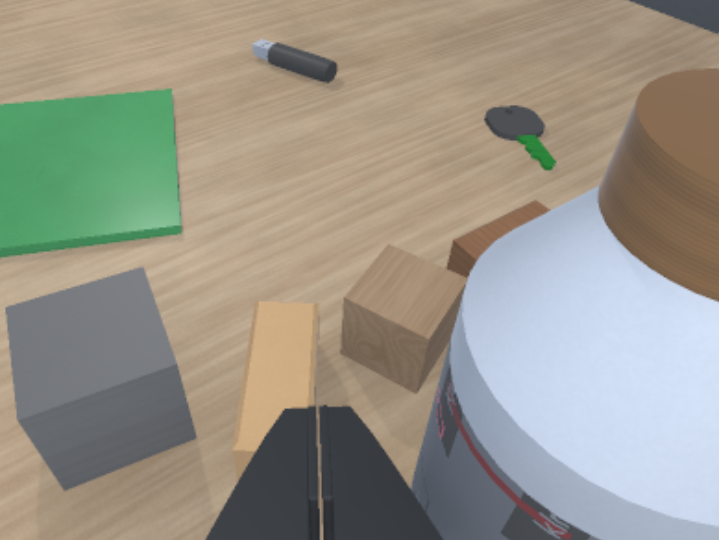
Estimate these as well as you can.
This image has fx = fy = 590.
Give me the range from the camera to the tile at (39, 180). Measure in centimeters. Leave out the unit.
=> 23.0
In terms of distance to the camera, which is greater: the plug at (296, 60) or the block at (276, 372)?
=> plug
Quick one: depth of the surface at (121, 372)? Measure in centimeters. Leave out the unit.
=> 13.4
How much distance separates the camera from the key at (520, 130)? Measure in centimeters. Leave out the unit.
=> 27.8
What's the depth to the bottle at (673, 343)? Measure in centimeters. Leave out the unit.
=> 7.0
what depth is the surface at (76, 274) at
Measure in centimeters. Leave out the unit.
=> 20.2
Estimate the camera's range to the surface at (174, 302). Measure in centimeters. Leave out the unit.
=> 19.6
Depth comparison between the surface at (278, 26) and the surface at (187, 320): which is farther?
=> surface at (278, 26)
